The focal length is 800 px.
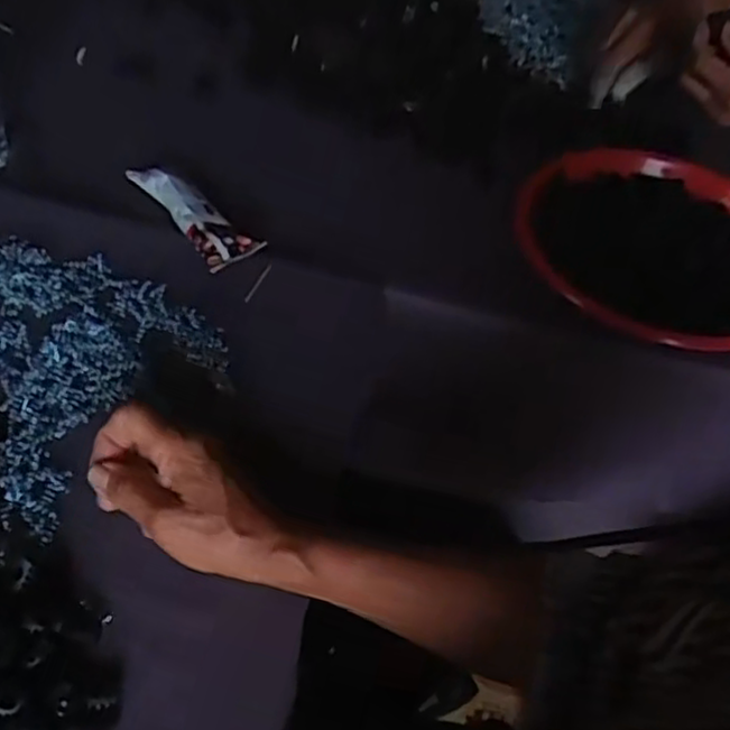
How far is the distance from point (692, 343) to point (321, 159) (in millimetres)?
384

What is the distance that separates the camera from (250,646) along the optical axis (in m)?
0.415

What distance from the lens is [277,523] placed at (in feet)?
1.339

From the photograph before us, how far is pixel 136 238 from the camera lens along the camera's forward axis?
0.634m

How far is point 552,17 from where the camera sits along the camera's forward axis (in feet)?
3.157

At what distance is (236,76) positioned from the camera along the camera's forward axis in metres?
0.856

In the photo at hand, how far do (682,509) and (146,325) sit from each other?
1.838 feet

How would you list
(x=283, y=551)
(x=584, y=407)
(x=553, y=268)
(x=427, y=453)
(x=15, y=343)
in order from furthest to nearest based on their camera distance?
(x=427, y=453) → (x=584, y=407) → (x=553, y=268) → (x=15, y=343) → (x=283, y=551)

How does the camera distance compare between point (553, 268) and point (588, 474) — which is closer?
point (553, 268)

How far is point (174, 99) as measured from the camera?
826mm

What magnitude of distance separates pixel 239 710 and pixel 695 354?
1.417ft

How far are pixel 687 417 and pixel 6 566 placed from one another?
557 mm

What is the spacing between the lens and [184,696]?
0.392m

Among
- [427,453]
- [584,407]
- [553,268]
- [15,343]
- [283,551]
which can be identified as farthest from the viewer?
[427,453]

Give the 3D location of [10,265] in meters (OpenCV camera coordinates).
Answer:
(-0.254, -0.070, 0.549)

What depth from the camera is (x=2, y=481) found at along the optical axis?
0.437 metres

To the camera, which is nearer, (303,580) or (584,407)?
(303,580)

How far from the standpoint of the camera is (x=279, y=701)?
1.325ft

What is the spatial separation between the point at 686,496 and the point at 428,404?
26.0 centimetres

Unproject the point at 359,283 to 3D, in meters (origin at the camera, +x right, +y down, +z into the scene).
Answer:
(-0.009, -0.060, 0.643)

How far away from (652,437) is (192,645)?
48.1cm

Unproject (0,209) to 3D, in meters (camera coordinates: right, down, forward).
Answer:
(-0.287, -0.120, 0.608)
